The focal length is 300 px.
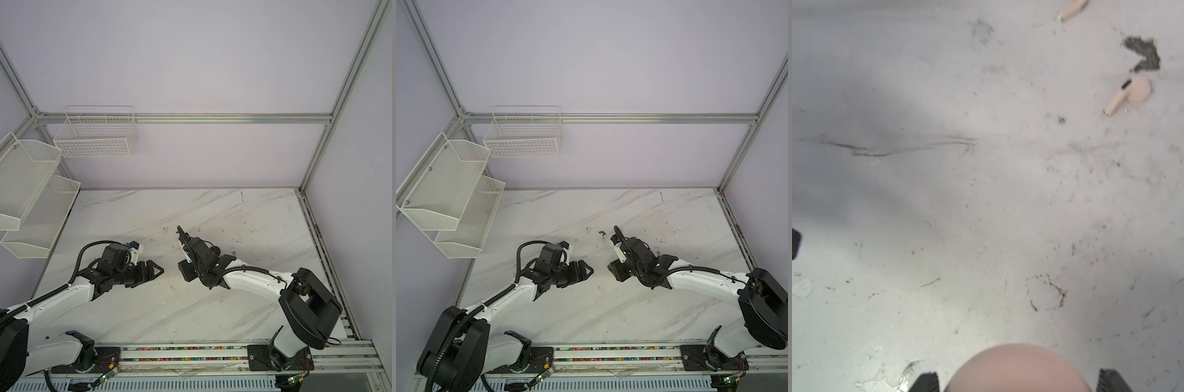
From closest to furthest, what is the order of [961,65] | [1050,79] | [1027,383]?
1. [1027,383]
2. [1050,79]
3. [961,65]

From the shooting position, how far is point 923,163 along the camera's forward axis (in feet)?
0.721

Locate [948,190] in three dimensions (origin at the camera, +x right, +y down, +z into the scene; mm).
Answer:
(-25, -3, 209)

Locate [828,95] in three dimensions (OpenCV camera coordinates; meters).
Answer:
(-0.126, -0.074, 0.259)

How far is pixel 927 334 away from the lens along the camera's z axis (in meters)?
0.183

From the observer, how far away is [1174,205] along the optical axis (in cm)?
17.2

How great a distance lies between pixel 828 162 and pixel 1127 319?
23.0 cm

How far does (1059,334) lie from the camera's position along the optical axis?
16.5cm

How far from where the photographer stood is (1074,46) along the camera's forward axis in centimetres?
22.2

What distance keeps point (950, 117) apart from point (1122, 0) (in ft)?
0.499

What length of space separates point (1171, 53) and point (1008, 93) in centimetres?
11.5

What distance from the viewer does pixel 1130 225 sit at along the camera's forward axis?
17.5cm

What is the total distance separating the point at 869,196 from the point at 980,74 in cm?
11.6

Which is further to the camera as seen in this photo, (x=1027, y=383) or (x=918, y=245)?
(x=918, y=245)

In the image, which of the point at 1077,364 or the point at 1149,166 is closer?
the point at 1077,364

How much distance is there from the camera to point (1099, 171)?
0.189 metres

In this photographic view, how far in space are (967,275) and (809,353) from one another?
0.363ft

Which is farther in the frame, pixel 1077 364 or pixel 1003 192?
pixel 1003 192

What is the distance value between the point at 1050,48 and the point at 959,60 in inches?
2.71

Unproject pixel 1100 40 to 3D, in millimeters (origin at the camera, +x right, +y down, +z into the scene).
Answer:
(83, -104, 218)

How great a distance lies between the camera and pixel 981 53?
238mm

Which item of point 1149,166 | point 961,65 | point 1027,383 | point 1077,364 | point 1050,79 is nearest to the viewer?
point 1027,383

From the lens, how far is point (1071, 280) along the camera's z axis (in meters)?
0.173
